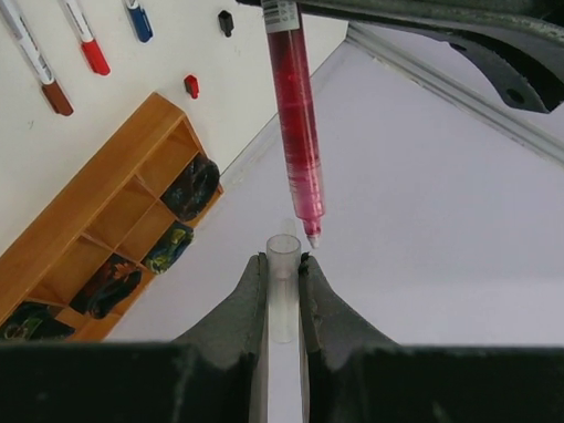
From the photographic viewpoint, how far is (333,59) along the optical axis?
950mm

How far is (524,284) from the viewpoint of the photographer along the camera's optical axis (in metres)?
0.760

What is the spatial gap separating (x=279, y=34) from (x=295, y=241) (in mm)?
65

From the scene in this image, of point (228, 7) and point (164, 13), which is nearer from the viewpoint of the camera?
point (164, 13)

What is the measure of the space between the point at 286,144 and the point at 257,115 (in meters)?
0.681

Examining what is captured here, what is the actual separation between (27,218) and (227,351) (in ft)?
1.486

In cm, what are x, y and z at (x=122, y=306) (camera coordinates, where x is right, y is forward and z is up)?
(-24.2, 65.7, -14.3)

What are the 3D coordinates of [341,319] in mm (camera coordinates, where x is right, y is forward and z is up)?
(12, 89, -22)

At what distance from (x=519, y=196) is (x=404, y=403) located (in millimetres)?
912

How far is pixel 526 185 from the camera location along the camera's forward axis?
2.734ft

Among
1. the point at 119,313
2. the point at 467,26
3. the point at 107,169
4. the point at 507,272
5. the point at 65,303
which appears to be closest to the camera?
the point at 467,26

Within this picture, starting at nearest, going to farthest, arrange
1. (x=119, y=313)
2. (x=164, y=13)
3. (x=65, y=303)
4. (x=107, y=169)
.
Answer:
(x=164, y=13) → (x=107, y=169) → (x=65, y=303) → (x=119, y=313)

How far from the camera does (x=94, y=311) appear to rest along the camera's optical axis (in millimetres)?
548

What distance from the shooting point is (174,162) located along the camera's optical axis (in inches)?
22.09

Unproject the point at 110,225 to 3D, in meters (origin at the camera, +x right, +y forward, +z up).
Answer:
(-0.211, 0.533, -0.017)

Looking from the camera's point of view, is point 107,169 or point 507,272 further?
point 507,272

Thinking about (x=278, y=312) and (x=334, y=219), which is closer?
(x=278, y=312)

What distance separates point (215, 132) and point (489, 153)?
1.825 ft

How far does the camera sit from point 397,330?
741 millimetres

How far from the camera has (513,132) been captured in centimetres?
86.5

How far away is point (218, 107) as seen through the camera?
64.6cm

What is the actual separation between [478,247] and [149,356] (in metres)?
0.845

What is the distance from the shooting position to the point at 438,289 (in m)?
0.764
